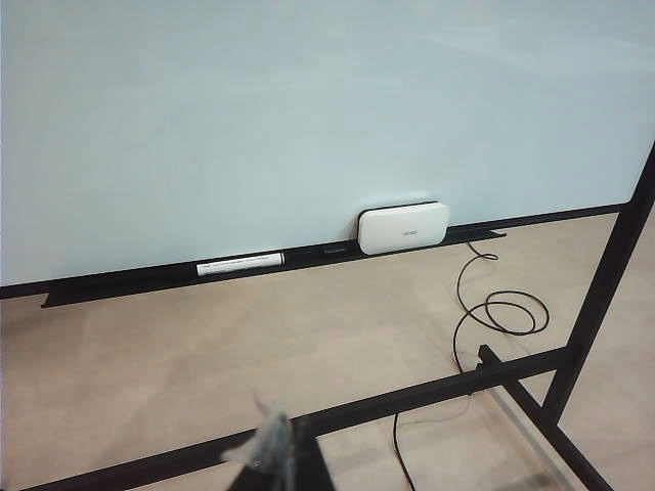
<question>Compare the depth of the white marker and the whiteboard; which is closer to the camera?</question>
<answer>The whiteboard</answer>
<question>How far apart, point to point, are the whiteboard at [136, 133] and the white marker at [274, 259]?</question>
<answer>0.216 meters</answer>
